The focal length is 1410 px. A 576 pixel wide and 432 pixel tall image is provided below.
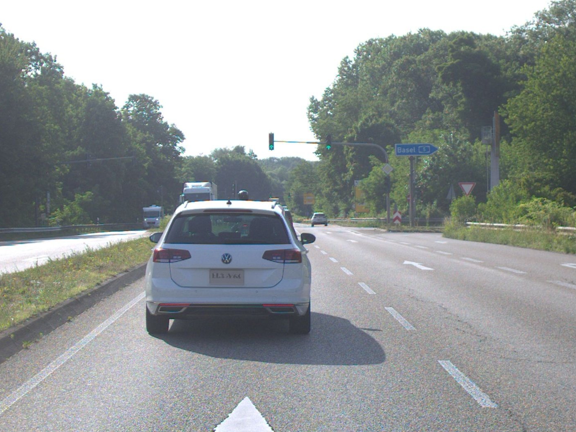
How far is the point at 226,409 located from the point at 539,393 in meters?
2.65

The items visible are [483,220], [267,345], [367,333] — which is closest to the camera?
[267,345]

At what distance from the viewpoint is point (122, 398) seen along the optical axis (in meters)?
10.7

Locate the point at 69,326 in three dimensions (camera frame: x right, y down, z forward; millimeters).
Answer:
(-2473, 1244, 15926)

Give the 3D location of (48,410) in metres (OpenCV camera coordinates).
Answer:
(-1.72, 1.39, 10.12)

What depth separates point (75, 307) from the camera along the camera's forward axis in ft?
57.8

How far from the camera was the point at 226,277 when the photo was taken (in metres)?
13.9

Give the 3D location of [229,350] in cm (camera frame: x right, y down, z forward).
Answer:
(-57, 132, 1388)

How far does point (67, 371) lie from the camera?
1222 centimetres

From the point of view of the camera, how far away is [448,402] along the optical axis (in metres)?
10.6

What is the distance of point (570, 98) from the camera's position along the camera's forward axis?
246 feet

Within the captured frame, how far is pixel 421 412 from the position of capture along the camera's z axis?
1006 centimetres

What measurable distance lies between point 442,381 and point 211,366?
2149mm

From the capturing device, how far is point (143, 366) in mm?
12802

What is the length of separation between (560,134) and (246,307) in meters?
64.0

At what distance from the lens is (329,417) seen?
9.86 metres

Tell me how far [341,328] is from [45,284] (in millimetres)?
6184

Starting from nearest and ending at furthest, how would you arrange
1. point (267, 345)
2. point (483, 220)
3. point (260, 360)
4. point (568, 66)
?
point (260, 360), point (267, 345), point (483, 220), point (568, 66)

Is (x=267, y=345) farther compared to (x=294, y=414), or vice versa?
(x=267, y=345)

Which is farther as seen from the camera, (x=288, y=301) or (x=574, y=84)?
(x=574, y=84)

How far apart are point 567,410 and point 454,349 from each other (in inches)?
156

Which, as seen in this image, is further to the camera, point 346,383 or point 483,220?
point 483,220

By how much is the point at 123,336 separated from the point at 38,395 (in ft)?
14.0
